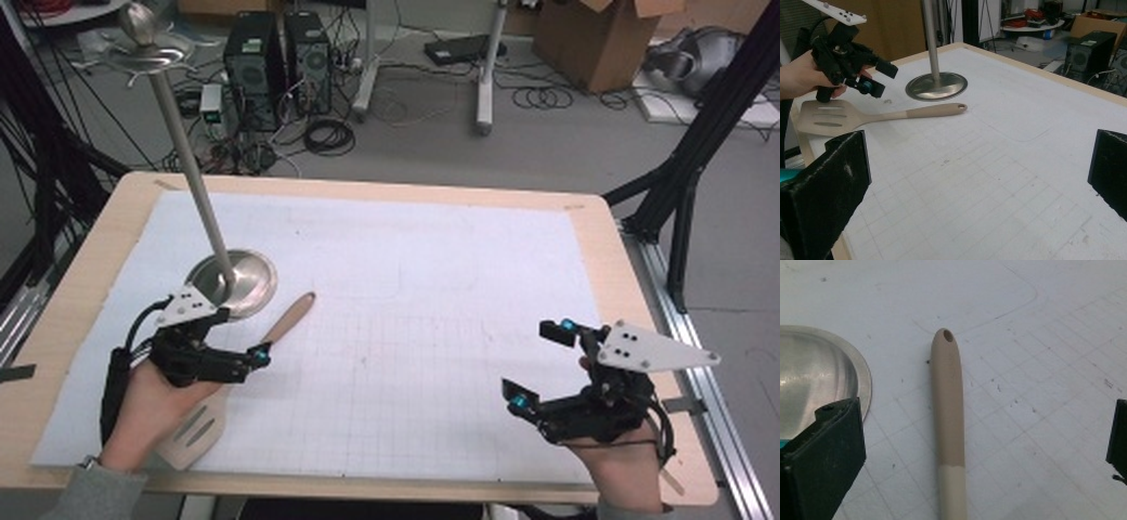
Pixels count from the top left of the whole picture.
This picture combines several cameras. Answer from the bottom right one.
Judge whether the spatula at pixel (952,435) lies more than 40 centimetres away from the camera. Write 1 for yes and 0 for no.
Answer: 0
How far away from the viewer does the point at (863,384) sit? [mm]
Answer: Approximately 198 millimetres.
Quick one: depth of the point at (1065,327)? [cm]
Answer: Approximately 27.0 centimetres.
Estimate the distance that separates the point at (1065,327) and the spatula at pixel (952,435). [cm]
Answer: Approximately 17.1 centimetres.
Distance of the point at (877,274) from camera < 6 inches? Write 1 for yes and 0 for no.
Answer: 0
